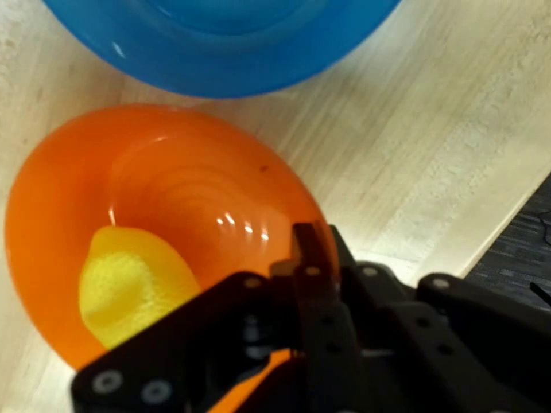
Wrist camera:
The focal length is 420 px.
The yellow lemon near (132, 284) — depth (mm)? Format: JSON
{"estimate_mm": 165}
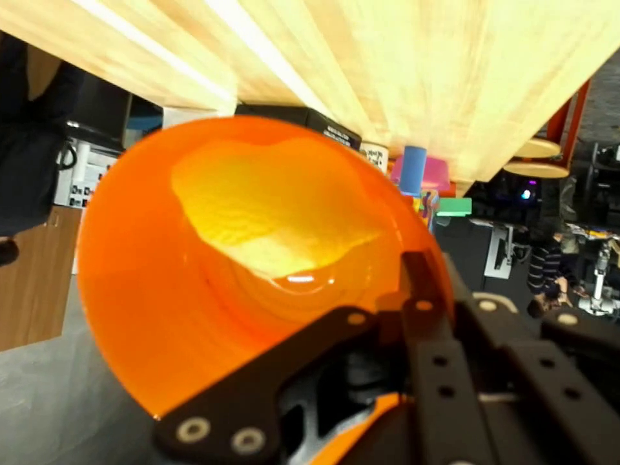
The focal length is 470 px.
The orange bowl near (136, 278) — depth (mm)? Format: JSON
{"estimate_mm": 186}
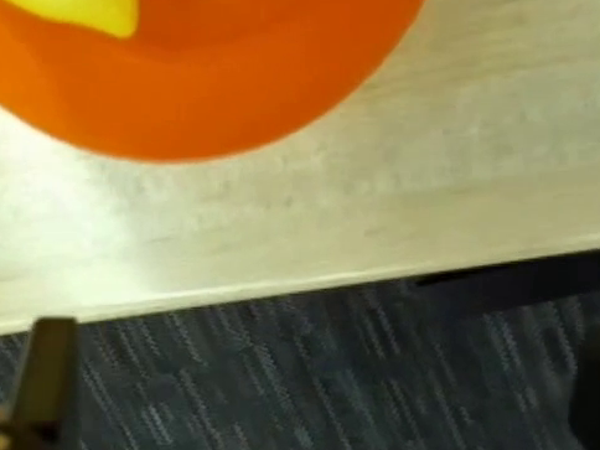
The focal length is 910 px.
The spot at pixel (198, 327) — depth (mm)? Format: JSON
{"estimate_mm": 1431}
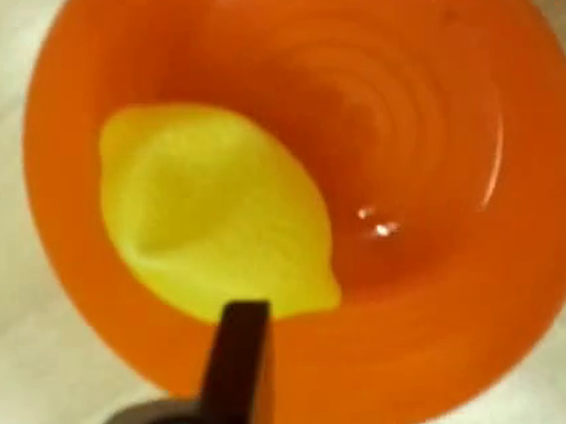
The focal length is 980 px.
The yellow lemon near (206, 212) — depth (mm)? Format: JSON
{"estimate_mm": 209}
